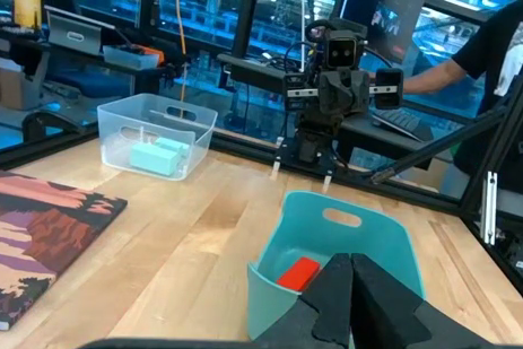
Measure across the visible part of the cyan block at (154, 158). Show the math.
Actual size ≈ 6.7 cm
Endpoints: (131, 152), (176, 165)
Size in the image = sqrt((176 - 131)^2 + (165 - 152)^2) = 47 px
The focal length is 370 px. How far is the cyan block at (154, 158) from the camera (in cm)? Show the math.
Distance from the camera = focal length * actual size / size in the image = 370 * 6.7 / 47 = 52.7 cm
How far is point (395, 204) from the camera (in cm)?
76.3
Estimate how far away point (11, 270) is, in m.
0.303
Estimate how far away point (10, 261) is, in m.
0.312
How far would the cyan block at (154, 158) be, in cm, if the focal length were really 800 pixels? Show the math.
Distance from the camera = focal length * actual size / size in the image = 800 * 6.7 / 47 = 114.0 cm
